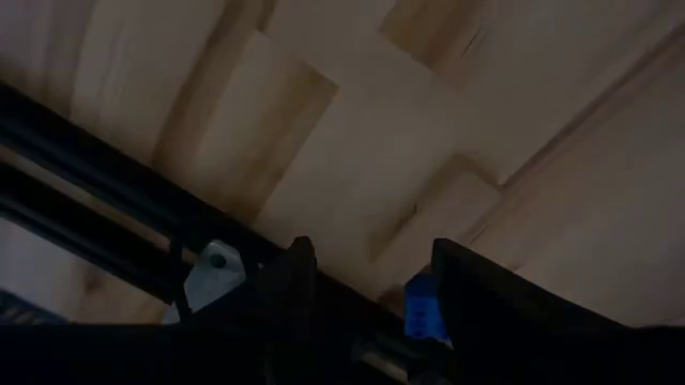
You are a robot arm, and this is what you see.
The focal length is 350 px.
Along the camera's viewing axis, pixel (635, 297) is 19.7 centimetres out.
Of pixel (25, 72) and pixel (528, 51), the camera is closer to pixel (528, 51).
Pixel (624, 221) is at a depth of 17.5 centimetres.
